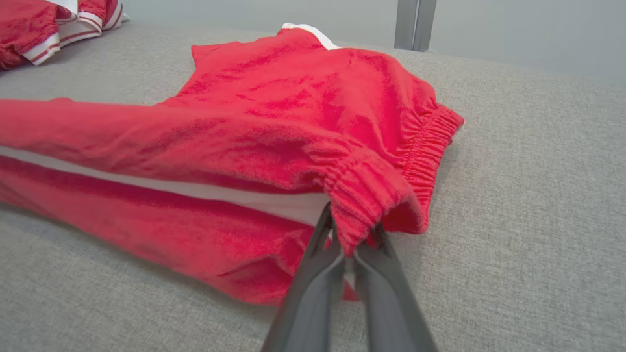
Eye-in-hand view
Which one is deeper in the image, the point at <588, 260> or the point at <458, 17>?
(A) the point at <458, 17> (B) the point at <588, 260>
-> (A)
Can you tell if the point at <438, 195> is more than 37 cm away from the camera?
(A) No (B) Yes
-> (A)
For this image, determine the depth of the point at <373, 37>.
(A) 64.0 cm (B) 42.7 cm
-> (A)
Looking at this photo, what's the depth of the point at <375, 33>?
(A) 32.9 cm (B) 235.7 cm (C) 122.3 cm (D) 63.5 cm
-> (D)
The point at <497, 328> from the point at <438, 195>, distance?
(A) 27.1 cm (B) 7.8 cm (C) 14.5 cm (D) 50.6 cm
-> (B)
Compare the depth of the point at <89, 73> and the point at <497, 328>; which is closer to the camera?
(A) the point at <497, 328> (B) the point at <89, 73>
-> (A)
